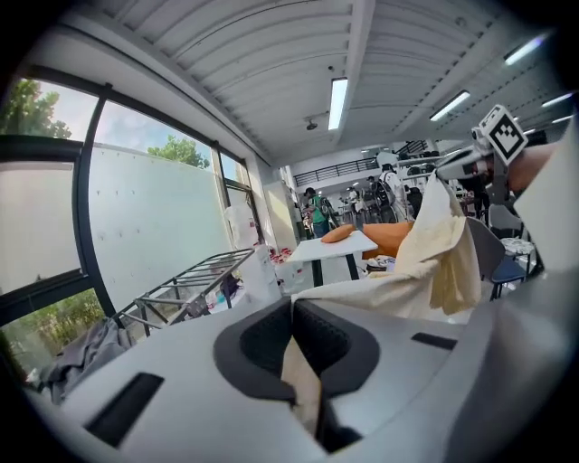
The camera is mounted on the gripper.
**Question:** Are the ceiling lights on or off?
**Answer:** The ceiling lights are on.

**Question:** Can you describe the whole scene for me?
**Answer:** A wide-angle view shows a gripper holding cream-coloured cloth in a large room with a white ceiling and strip lights. Tall dark-framed windows run along the left, with a metal rack and a heap of grey fabric below them. Further back there are a white table, orange cushion-like objects, chairs and several people.

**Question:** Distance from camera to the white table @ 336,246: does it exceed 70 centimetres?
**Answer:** yes

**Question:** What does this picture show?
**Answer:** It shows a gripper's view of a piece of cream cloth being held up in a busy indoor space with large windows and people in the background.

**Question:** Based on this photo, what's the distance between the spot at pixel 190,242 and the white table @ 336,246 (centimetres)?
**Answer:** 144

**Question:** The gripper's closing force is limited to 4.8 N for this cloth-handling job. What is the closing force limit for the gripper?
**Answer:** 4.8 N

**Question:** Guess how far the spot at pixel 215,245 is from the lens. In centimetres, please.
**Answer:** 161

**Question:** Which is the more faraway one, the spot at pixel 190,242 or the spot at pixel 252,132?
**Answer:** spot at pixel 252,132

